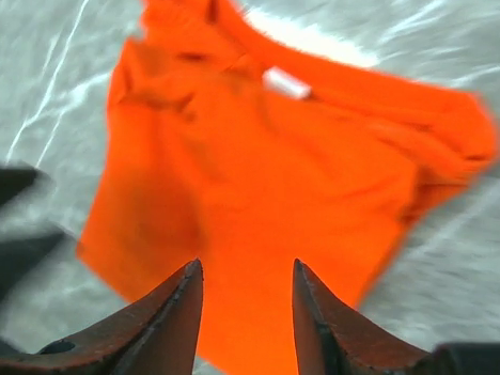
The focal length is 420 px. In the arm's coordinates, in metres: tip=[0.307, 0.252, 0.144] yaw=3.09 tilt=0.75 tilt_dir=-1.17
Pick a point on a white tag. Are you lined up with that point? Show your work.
White tag: pixel (275, 77)
Where the gripper would land if it went straight down: (313, 220)
Error right in the picture ≈ -0.030 m
Error up in the picture ≈ 0.079 m
Picture right, in the arm's axes = (cos(yaw), sin(yaw)) = (cos(3.09), sin(3.09)) = (-0.999, 0.052)
Picture up, in the arm's axes = (-sin(yaw), cos(yaw)) = (-0.052, -0.999)
Move = error right × picture right + error up × picture up = -0.030 × (-0.999, 0.052) + 0.079 × (-0.052, -0.999) = (0.026, -0.080) m
New position = tip + move = (0.307, 0.252) + (0.026, -0.080) = (0.333, 0.172) m
Distance to move = √(0.026² + (-0.080)²) = 0.084 m
Lined up (within 0.02 m)? 0.084 ≥ 0.02, so no
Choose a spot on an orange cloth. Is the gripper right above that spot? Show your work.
Orange cloth: pixel (244, 177)
Where the gripper would land if it went straight down: (313, 220)
Error right in the picture ≈ -0.040 m
Error up in the picture ≈ 0.022 m
Picture right, in the arm's axes = (cos(yaw), sin(yaw)) = (cos(3.09), sin(3.09)) = (-0.999, 0.052)
Picture up, in the arm's axes = (-sin(yaw), cos(yaw)) = (-0.052, -0.999)
Move = error right × picture right + error up × picture up = -0.040 × (-0.999, 0.052) + 0.022 × (-0.052, -0.999) = (0.039, -0.024) m
New position = tip + move = (0.307, 0.252) + (0.039, -0.024) = (0.346, 0.228) m
Distance to move = √(0.039² + (-0.024)²) = 0.046 m
Lined up (within 0.02 m)? 0.046 ≥ 0.02, so no
